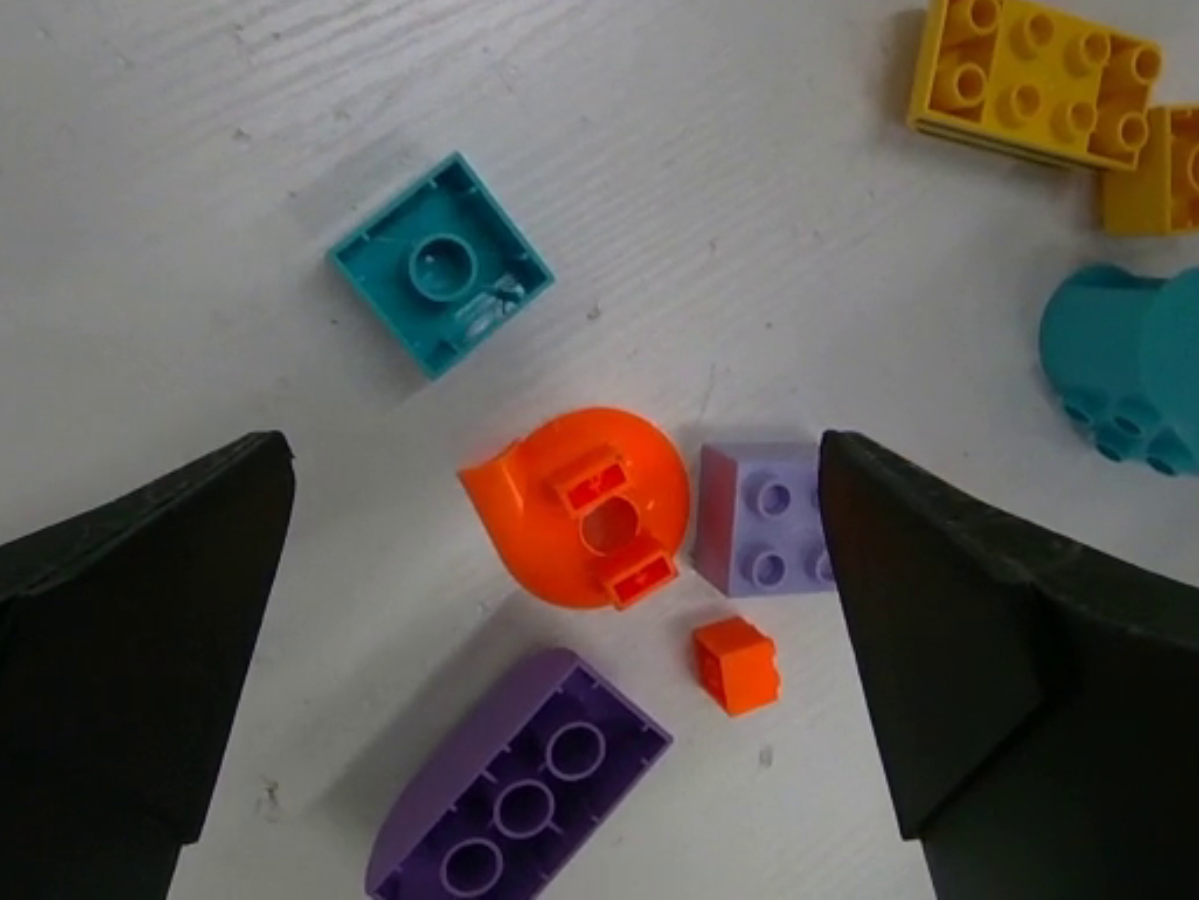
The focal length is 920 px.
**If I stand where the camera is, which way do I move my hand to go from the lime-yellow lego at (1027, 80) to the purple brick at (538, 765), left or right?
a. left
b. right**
a.

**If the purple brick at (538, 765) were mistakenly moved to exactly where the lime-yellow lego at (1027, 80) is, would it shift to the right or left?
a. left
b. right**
b.

